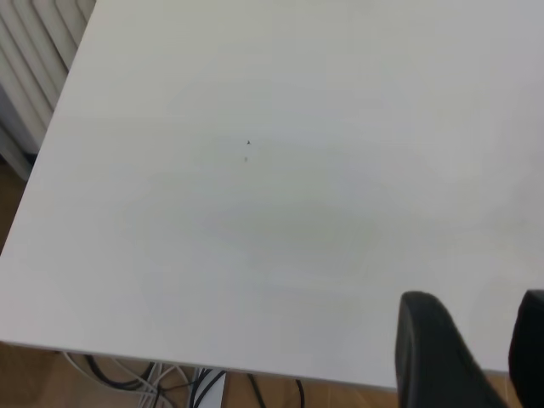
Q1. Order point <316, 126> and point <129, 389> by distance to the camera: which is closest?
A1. point <316, 126>

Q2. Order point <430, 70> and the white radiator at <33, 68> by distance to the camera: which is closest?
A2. point <430, 70>

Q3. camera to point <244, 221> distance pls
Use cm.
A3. 50.3

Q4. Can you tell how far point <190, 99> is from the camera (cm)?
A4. 57.3

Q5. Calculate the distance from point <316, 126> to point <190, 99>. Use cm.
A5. 14.2

